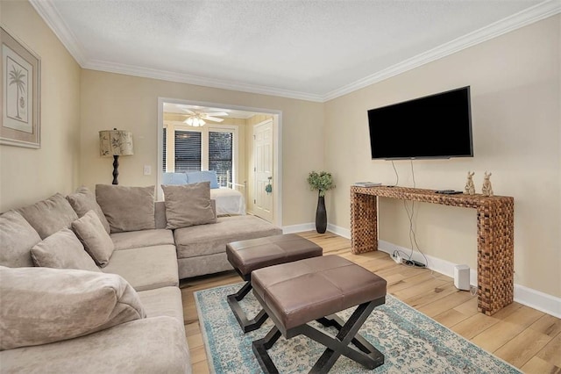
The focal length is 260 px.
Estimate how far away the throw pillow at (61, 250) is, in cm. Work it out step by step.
Endpoints: (31, 255), (94, 260)
Actual span ≈ 34.0 cm
Span in the image = sqrt((94 - 31)^2 + (260 - 255)^2) = 63 px
Distance from the camera = focal length * actual span / span in the image = 260 * 34.0 / 63 = 140.3 cm
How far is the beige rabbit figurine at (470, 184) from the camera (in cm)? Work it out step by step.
Endpoints: (469, 171), (469, 194)
Actual span ≈ 22.4 cm
Span in the image = 194 - 171 = 23 px
Distance from the camera = focal length * actual span / span in the image = 260 * 22.4 / 23 = 253.2 cm
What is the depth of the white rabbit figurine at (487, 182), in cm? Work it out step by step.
Endpoints: (487, 172), (487, 196)
Actual span ≈ 21.9 cm
Span in the image = 196 - 172 = 24 px
Distance from the camera = focal length * actual span / span in the image = 260 * 21.9 / 24 = 237.2 cm
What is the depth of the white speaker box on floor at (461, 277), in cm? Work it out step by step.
Endpoints: (462, 264), (462, 290)
Actual span ≈ 24.7 cm
Span in the image = 290 - 264 = 26 px
Distance from the camera = focal length * actual span / span in the image = 260 * 24.7 / 26 = 247.0 cm
